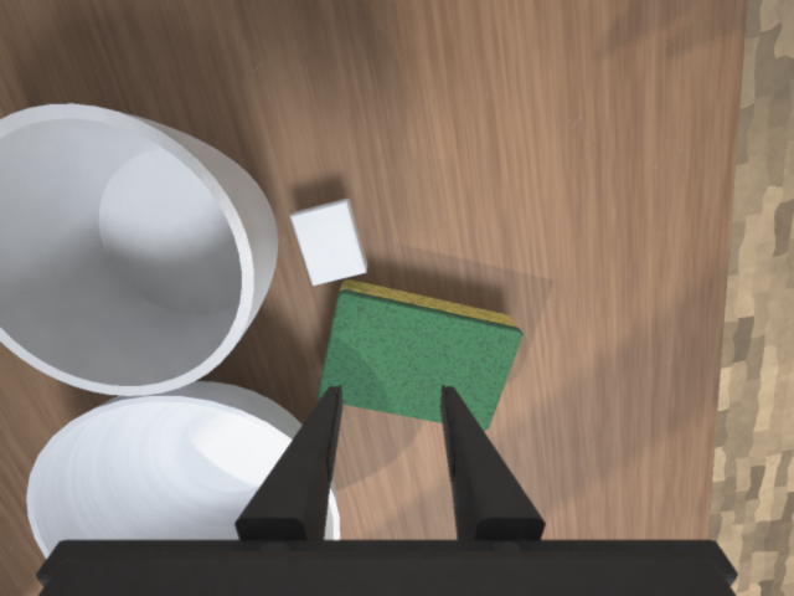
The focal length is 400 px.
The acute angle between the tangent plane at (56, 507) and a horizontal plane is 79°.
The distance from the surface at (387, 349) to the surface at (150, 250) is 13.5 cm.
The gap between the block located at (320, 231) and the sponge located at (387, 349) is 0.5 cm.
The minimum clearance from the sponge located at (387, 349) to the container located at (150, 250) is 3.3 cm.
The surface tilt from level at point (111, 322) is 83°.
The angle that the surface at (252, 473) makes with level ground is 0°.
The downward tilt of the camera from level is 72°.
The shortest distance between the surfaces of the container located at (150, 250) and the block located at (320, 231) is 0.9 cm.
